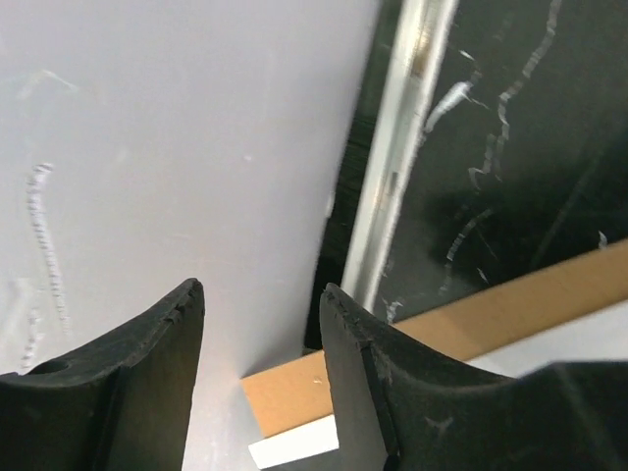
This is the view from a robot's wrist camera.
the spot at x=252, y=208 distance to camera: 8 in.
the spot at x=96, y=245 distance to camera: 6 in.
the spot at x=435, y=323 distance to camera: 6 in.
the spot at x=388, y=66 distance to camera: 9 in.
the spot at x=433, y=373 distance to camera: 3 in.
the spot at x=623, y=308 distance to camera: 4 in.
